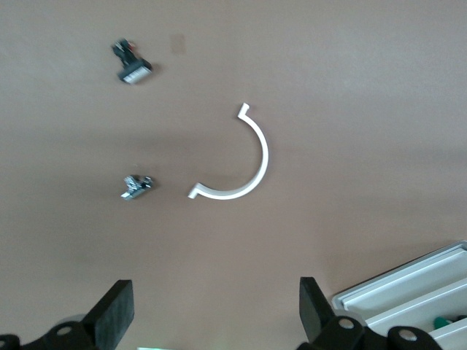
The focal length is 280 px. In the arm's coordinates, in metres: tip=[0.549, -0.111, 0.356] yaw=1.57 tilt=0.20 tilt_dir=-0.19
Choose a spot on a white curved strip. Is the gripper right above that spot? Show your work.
White curved strip: pixel (201, 189)
Going straight down, the gripper lands at: (236, 156)
Error right in the picture ≈ -0.064 m
Error up in the picture ≈ -0.057 m
Picture right, in the arm's axes = (cos(yaw), sin(yaw)) = (cos(1.57), sin(1.57)) = (0.001, 1.000)
Picture up, in the arm's axes = (-sin(yaw), cos(yaw)) = (-1.000, 0.001)
Move = error right × picture right + error up × picture up = -0.064 × (0.001, 1.000) + (-0.057) × (-1.000, 0.001) = (0.057, -0.064) m
New position = tip + move = (0.549, -0.111) + (0.057, -0.064) = (0.606, -0.175) m
Distance to move = √(0.057² + (-0.064)²) = 0.086 m
Lined up (within 0.02 m)? 0.086 ≥ 0.02, so no
